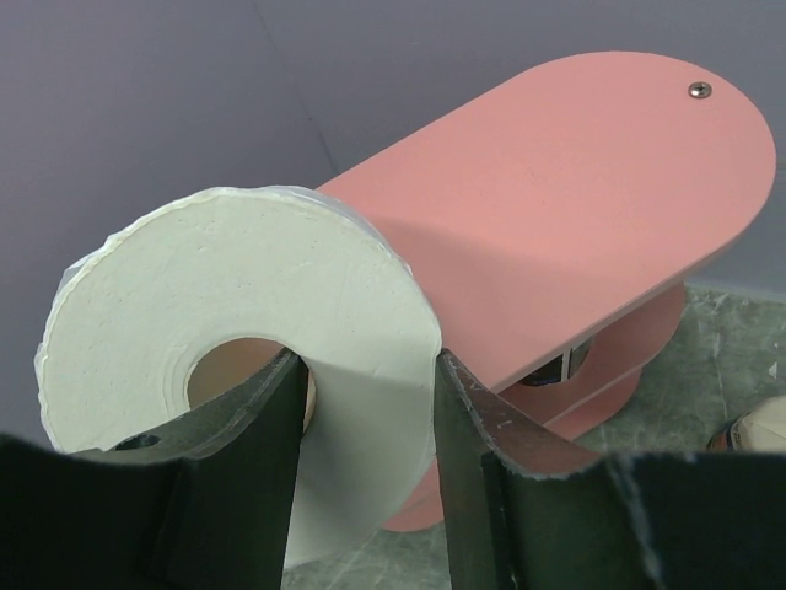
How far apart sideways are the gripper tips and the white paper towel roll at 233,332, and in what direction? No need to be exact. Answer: left 4 cm
